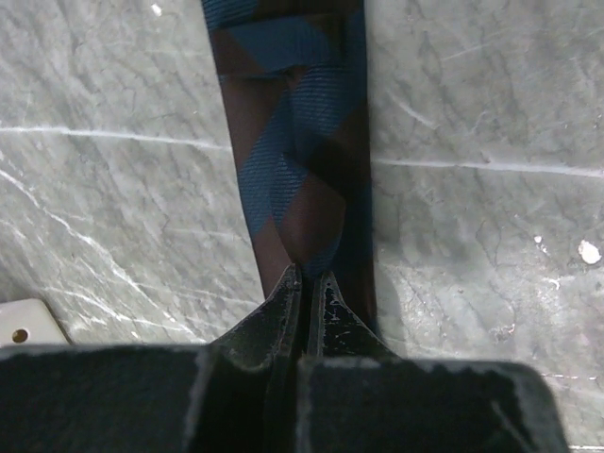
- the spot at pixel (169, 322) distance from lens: 22.7 centimetres
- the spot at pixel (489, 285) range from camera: 14.1 centimetres
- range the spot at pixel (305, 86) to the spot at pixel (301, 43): 1.2 centimetres
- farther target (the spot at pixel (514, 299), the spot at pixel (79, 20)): the spot at pixel (79, 20)
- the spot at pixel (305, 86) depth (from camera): 12.7 centimetres
